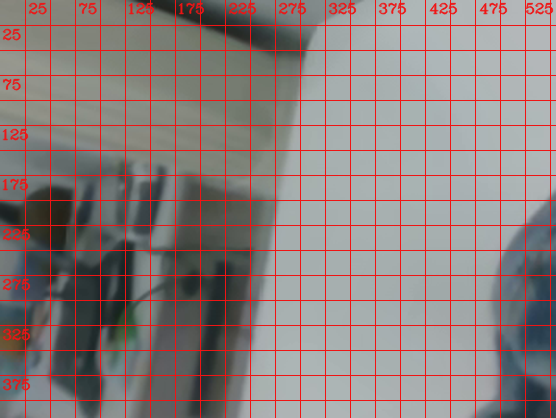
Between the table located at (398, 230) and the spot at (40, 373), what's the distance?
around 1743 mm
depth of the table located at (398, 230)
around 718 mm
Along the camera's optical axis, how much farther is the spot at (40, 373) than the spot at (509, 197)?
around 1708 mm
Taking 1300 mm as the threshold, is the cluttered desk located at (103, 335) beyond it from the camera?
yes
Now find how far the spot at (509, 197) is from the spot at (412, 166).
around 124 mm
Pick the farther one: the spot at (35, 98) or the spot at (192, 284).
the spot at (192, 284)
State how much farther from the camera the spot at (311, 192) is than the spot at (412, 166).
around 151 mm
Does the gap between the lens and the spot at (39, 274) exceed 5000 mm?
no
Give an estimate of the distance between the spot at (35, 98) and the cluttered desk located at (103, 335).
around 949 mm
